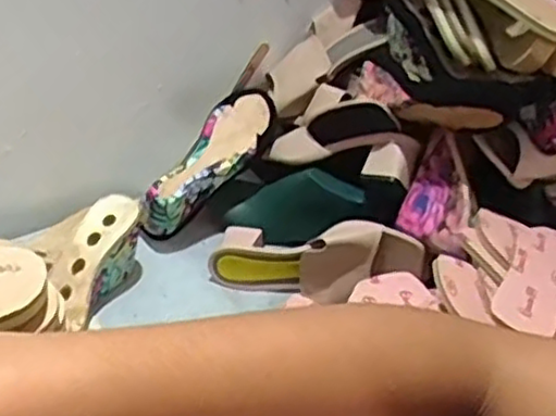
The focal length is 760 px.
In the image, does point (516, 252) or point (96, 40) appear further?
point (96, 40)

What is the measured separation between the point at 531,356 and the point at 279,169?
0.68 m

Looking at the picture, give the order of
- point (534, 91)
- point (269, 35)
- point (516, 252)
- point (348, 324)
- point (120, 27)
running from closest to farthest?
point (348, 324) < point (516, 252) < point (534, 91) < point (120, 27) < point (269, 35)

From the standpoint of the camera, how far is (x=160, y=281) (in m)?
0.90

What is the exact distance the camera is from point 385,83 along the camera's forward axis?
0.89m

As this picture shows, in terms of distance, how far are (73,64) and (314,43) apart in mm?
314

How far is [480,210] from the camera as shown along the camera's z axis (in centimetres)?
82.9

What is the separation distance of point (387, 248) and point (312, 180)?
13.5cm

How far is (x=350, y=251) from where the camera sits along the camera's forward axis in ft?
2.77

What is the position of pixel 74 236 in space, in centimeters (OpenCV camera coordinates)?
(-23.3, 3.2, 86.3)

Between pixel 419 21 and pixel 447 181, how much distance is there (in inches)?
8.00

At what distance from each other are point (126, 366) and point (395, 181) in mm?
680

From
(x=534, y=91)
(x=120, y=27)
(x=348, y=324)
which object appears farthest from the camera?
(x=120, y=27)

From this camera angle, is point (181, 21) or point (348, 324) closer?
point (348, 324)

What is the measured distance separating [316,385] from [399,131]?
0.64m

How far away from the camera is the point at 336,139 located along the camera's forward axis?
36.44 inches

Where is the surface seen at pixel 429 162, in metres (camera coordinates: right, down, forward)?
(0.171, -0.052, 0.870)

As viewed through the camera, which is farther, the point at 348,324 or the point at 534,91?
the point at 534,91

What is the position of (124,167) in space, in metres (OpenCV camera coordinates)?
(-0.205, -0.054, 1.012)

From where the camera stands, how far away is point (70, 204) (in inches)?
38.57

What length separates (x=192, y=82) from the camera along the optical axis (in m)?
1.01

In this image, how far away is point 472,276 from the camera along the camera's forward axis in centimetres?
75.8

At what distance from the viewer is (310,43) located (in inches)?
39.63
